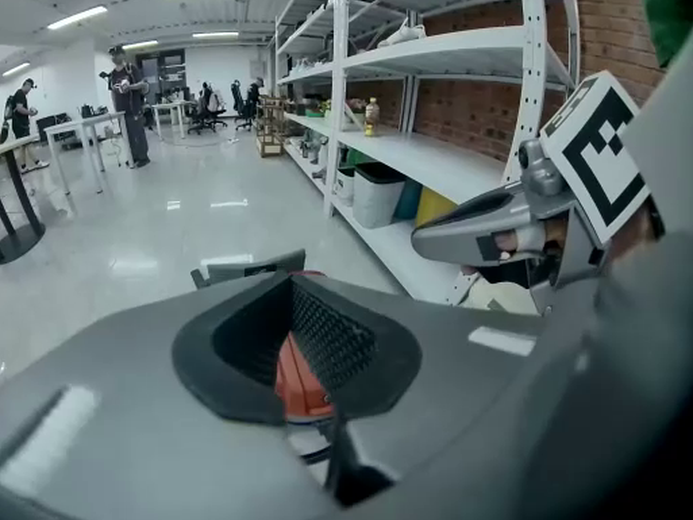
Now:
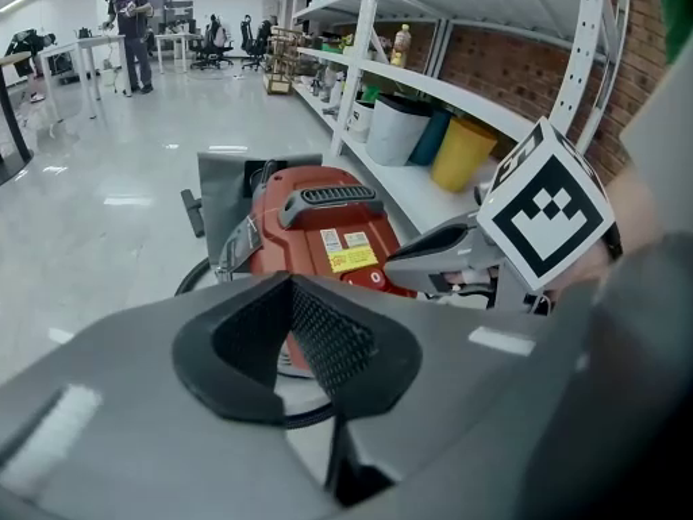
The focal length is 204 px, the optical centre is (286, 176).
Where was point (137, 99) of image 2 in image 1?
[139, 170]
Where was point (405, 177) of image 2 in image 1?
[391, 237]
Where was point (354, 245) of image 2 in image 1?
hidden
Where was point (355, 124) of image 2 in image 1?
[341, 191]
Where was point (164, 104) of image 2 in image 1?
[165, 172]
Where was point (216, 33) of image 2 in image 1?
[209, 99]
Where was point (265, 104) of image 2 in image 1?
[260, 167]
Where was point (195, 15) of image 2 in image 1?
[188, 81]
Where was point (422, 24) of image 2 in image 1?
[392, 82]
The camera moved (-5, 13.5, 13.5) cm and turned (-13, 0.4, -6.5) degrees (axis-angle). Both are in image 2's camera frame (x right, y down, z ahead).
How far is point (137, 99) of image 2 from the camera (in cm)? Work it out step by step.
Match in image 1: (139, 170)
Lens distortion: too large to triangulate
Depth ≈ 205.7 cm
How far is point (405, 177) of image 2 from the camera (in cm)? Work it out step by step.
Match in image 1: (391, 237)
Lens distortion: too large to triangulate
Depth ≈ 83.7 cm
